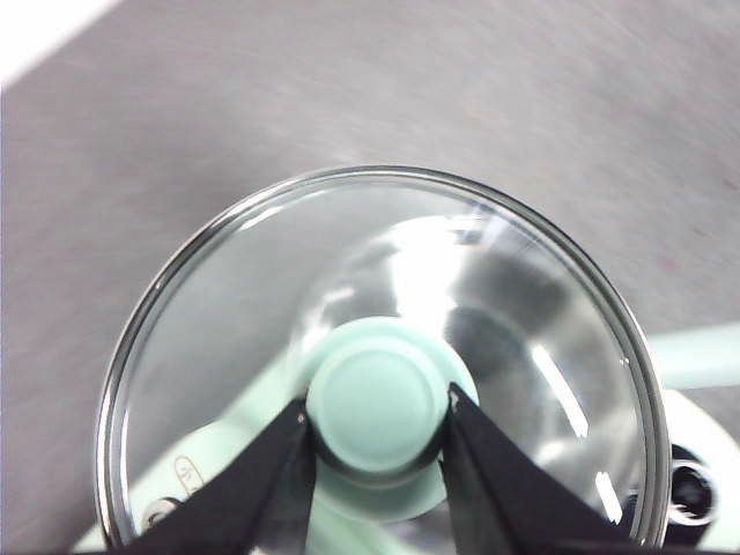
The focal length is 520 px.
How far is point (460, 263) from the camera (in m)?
0.17
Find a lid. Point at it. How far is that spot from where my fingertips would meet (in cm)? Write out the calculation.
Where the fingertips would meet: pixel (382, 404), depth ≈ 12.3 cm
Lid: pixel (361, 289), depth ≈ 17.5 cm
Forward = object depth − fingertip depth = 17.5 − 12.3 = 5.2 cm
Right of the fingertips ≈ -0.7 cm
Down from the fingertips ≈ -2.6 cm
Straight-line distance = √(forward² + right² + down²) = √(5.2² + (-0.7)² + (-2.6)²) = 5.9 cm
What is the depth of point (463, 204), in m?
0.17
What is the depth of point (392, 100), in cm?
45.4
